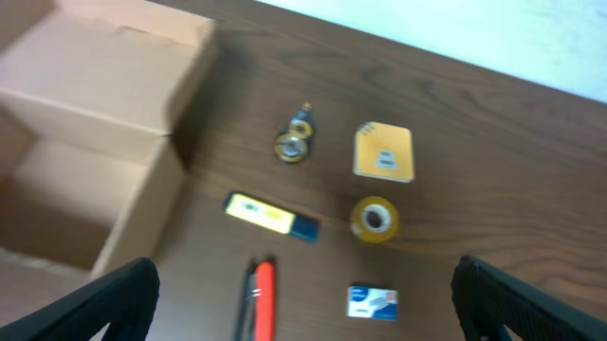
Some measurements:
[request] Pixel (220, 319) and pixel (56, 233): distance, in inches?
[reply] 8.1 inches
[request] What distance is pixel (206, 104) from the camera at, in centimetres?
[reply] 42.4 centimetres
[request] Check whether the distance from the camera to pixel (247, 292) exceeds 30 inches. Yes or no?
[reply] no
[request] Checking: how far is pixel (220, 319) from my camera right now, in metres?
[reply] 0.326 metres
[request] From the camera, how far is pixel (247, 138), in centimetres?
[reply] 41.3 centimetres
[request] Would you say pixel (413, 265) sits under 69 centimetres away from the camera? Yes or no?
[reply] yes
